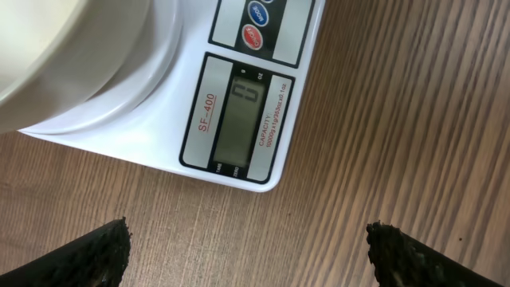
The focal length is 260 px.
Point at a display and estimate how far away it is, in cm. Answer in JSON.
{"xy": [247, 90], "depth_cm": 15.4}
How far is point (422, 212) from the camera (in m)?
0.17
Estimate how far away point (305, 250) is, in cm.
17.6
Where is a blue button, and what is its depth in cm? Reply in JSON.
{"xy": [257, 11], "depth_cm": 15.2}
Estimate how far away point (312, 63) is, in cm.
17.1
